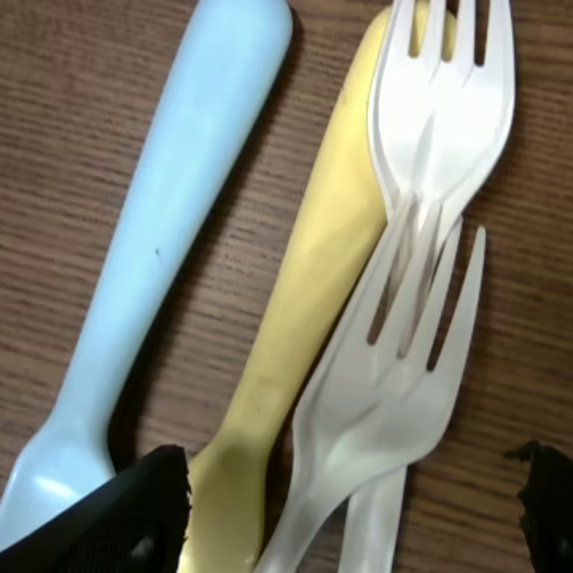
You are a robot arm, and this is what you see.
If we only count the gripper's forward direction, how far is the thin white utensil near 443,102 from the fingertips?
Around 38 mm forward.
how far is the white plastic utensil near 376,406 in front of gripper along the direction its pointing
Estimated 16 mm.
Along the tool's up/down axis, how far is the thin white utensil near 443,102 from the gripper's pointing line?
Shift 60 mm up to line up.
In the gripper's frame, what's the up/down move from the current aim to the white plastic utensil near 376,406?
2 mm up in the tool frame.
